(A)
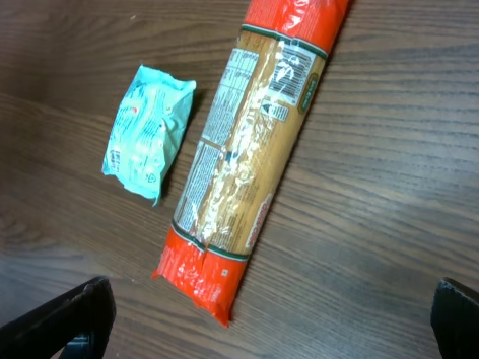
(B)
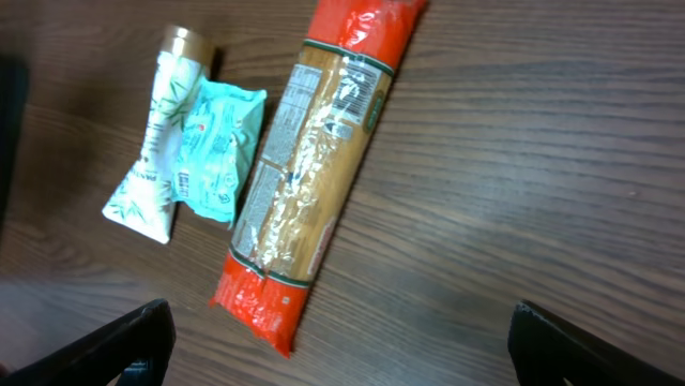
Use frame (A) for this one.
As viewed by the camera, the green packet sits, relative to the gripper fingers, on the left.
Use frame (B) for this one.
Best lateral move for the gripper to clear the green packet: right.
